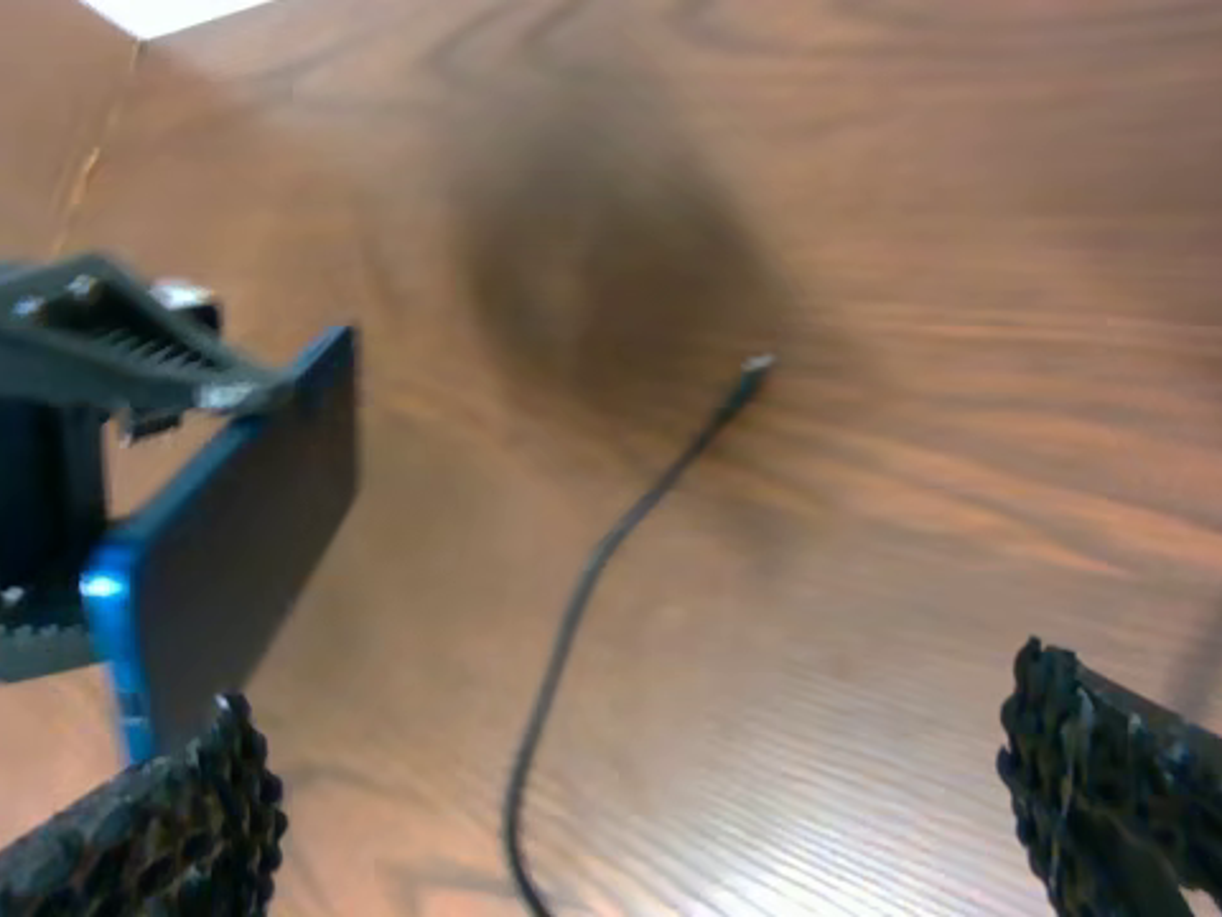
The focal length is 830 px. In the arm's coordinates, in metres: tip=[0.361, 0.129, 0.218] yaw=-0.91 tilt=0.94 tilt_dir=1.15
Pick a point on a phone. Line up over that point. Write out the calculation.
Phone: at (202, 564)
Where the gripper would land: (977, 769)
Gap right in the picture: about -0.130 m
Gap up in the picture: about 0.043 m
Picture right, in the arm's axes = (cos(yaw), sin(yaw)) = (cos(-0.91), sin(-0.91)) = (0.614, -0.790)
Picture up, in the arm's axes = (-sin(yaw), cos(yaw)) = (0.790, 0.614)
Move = gap right * picture right + gap up * picture up = -0.130 * (0.614, -0.790) + 0.043 * (0.790, 0.614) = (-0.046, 0.129) m
Goal = tip + move = (0.361, 0.129) + (-0.046, 0.129) = (0.315, 0.258) m
Length of the move = sqrt((-0.046)^2 + 0.129^2) = 0.137 m
Lined up before moving (within 0.02 m)? 0.137 >= 0.02, so no
